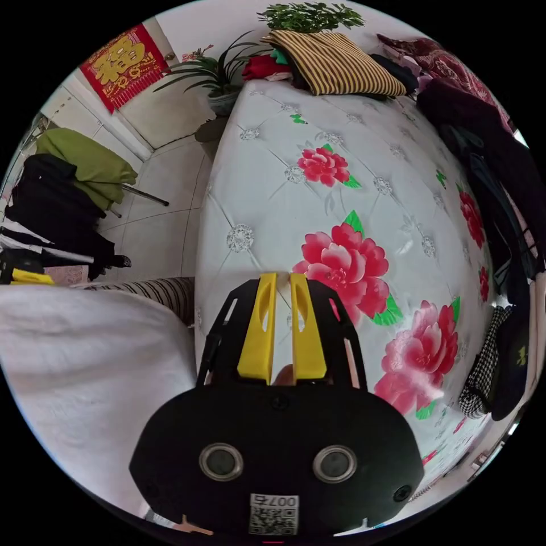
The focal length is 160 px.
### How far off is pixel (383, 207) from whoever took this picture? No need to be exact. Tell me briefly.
Approximately 187 mm.

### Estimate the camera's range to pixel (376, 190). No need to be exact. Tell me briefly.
191 mm.

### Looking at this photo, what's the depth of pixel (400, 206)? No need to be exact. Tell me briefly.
185 mm from the camera.

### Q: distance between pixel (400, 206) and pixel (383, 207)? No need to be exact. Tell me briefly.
Best guess: 37 mm.

